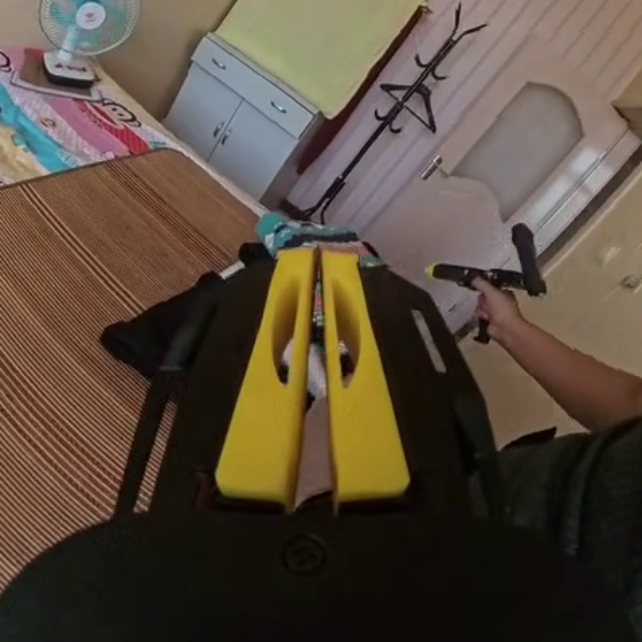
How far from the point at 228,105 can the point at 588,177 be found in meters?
2.25

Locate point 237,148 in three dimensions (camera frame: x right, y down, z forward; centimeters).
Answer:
(-47.0, -93.8, 190.0)

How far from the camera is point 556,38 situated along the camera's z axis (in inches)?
60.52

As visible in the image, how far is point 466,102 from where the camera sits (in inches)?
75.99

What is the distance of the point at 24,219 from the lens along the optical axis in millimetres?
584

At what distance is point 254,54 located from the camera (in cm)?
170.9

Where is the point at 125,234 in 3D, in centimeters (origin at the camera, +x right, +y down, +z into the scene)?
(-42.6, -17.6, 74.1)

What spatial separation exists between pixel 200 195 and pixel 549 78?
213.6cm

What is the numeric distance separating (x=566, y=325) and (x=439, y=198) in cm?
147.3

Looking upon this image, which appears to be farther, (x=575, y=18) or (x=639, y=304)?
(x=575, y=18)

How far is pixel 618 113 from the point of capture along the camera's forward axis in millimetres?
1643

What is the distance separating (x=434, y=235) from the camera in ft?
7.95

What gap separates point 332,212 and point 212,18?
1.42 meters

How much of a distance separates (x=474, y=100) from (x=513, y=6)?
0.65 metres

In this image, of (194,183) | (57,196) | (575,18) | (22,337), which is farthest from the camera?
(575,18)

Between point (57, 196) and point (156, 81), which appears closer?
point (57, 196)

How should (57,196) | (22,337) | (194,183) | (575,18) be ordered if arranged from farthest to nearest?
(575,18) → (194,183) → (57,196) → (22,337)

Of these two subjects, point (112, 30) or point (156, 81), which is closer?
point (112, 30)

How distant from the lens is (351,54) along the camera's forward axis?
1.69 meters

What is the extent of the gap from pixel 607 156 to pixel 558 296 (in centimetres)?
143.1

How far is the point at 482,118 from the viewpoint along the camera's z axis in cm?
195.6

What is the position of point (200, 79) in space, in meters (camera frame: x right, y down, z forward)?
(-0.673, -1.297, 1.726)

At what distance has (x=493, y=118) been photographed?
193.7cm
